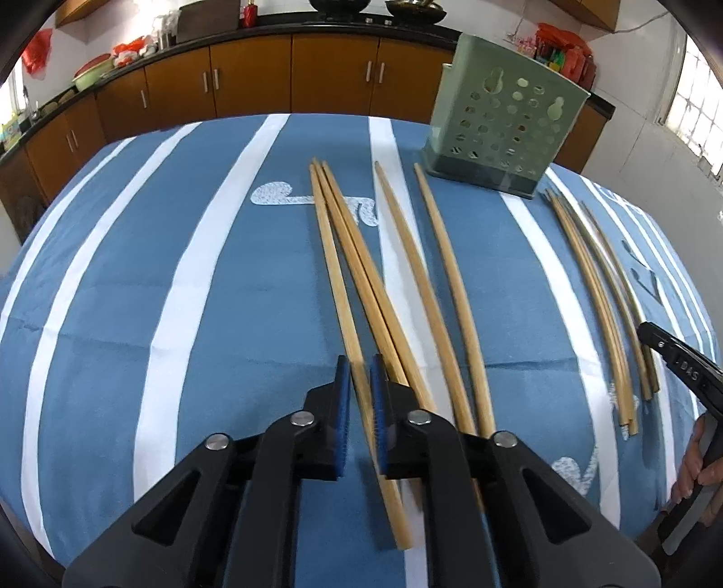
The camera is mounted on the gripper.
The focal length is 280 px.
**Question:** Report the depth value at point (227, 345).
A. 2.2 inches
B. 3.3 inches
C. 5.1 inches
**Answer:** C.

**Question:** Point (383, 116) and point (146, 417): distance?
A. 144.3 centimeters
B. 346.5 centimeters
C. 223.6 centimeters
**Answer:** A.

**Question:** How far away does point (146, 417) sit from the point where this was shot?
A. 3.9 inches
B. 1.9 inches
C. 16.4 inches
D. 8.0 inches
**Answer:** A.

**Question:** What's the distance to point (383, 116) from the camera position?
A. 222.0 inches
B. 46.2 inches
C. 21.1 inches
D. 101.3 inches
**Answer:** B.

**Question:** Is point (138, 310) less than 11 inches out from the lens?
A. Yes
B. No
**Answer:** A.

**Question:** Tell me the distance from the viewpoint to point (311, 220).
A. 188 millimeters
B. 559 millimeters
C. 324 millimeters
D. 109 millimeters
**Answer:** A.

